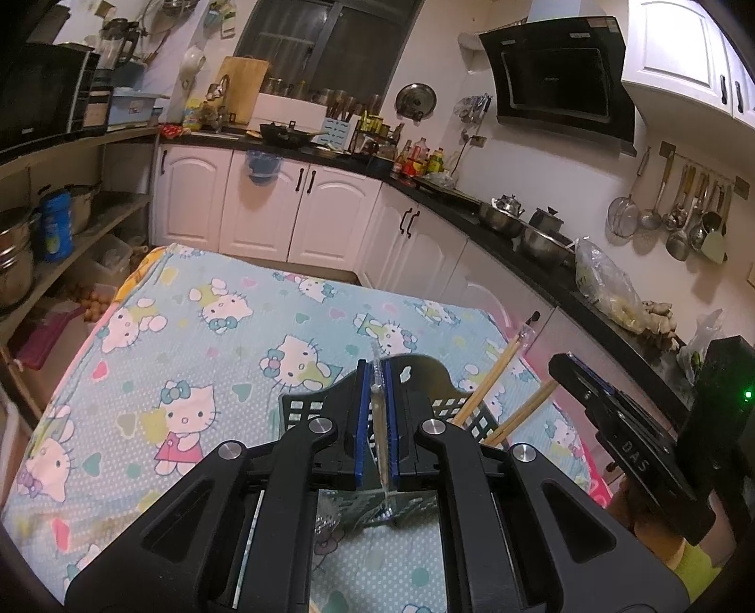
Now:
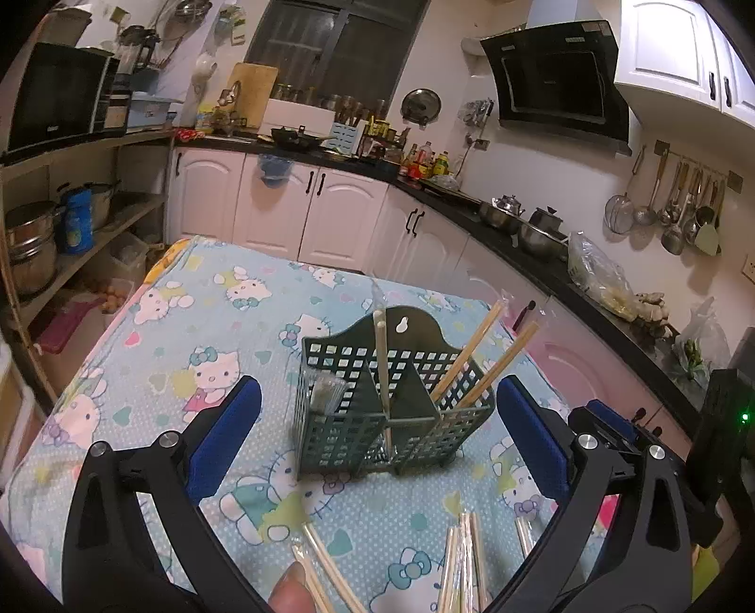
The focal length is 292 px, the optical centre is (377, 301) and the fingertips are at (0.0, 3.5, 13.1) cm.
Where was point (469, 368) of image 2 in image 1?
[480, 414]
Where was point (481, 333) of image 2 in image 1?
[495, 373]
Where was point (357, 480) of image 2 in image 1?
[352, 536]
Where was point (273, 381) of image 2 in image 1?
[254, 422]
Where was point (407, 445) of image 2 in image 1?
[408, 504]
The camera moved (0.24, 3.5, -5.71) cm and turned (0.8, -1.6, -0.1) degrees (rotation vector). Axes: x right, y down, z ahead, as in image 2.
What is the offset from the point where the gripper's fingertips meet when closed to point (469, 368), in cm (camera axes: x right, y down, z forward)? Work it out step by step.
In image 1: (480, 414)
Lens distortion: too large to triangulate
Estimated depth ≈ 28.8 cm
Right of the camera ≈ 9.6 cm
Down from the camera ≈ 7.1 cm
From the fingertips = (right, down, depth) - fingertips = (9.6, 7.1, 28.8) - (0.0, 3.5, 13.1) = (9.6, 3.6, 15.7) cm
Between the fingers? no
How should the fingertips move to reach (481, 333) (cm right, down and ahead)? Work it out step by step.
In image 1: (495, 373)
Lens distortion: too large to triangulate
Estimated depth ≈ 29.1 cm
Right of the camera ≈ 10.9 cm
Down from the camera ≈ 3.4 cm
From the fingertips = (right, down, depth) - fingertips = (10.9, 3.4, 29.1) - (0.0, 3.5, 13.1) = (10.9, -0.1, 16.0) cm
Between the fingers? no
